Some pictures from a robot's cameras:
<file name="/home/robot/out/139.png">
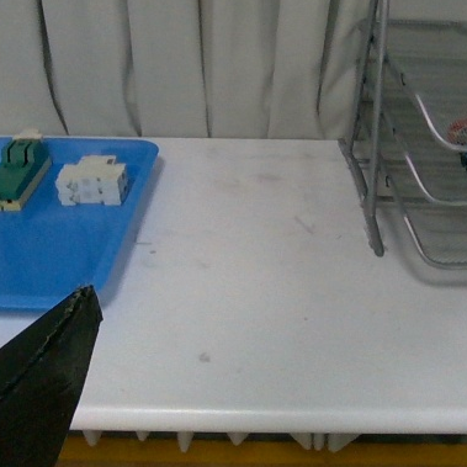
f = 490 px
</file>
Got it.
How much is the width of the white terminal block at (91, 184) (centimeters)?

8.3 centimetres

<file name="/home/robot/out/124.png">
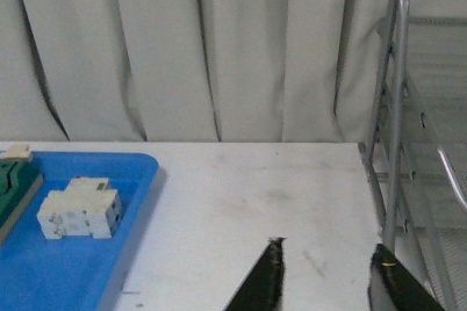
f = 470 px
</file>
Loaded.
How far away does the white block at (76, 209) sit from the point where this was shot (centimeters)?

49.4 centimetres

